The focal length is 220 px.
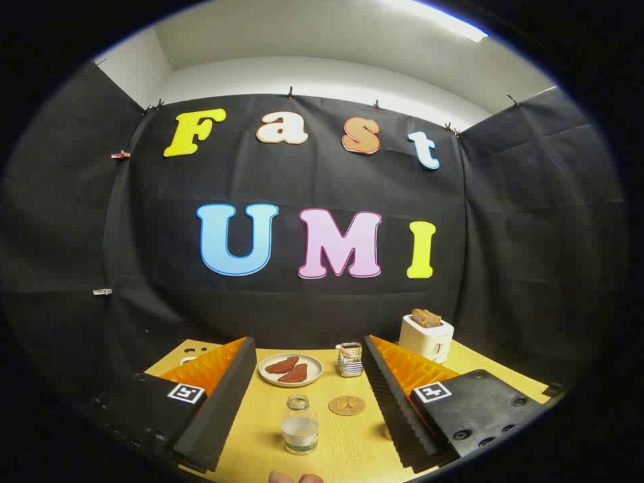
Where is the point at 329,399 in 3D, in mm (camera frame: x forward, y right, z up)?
(404, 24, -442)

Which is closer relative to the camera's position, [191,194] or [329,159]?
[191,194]

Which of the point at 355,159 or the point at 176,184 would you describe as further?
the point at 355,159

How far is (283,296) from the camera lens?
0.770 metres

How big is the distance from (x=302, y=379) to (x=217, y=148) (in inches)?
38.77

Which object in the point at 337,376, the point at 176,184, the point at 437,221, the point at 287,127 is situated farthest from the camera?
the point at 437,221

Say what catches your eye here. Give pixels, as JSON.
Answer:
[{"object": "yellow wooden table", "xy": [254, 439]}]

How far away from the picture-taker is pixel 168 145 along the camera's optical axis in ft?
2.266

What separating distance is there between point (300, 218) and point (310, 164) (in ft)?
0.872

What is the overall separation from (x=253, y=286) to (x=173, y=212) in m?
0.453

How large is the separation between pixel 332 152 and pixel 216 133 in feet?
1.674

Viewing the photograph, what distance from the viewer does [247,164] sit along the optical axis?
776 mm

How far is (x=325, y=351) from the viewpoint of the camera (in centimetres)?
74.9

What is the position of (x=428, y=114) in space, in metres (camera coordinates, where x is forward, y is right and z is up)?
(1.083, 0.703, 0.964)

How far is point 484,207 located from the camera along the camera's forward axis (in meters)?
0.979

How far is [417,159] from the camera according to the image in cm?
99.2

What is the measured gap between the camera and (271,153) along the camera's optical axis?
803mm

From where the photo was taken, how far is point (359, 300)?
84.0 centimetres
